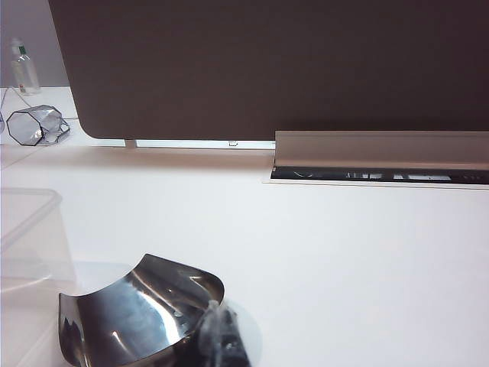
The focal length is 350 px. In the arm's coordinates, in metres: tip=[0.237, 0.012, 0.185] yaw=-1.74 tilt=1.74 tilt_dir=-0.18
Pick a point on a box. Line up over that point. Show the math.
Box: at (27, 230)
Spot straight below the gripper: below the picture
Error right in the picture ≈ -0.197 m
Error up in the picture ≈ 0.190 m
Picture right, in the arm's axes = (cos(yaw), sin(yaw)) = (cos(-1.74), sin(-1.74)) = (-0.168, -0.986)
Picture up, in the arm's axes = (-sin(yaw), cos(yaw)) = (0.986, -0.168)
Move = error right × picture right + error up × picture up = -0.197 × (-0.168, -0.986) + 0.190 × (0.986, -0.168) = (0.220, 0.162) m
Target = tip + move = (0.237, 0.012) + (0.220, 0.162) = (0.457, 0.174) m
Distance to move = √(0.220² + 0.162²) = 0.273 m
Lined up before moving (within 0.02 m)? 0.273 ≥ 0.02, so no
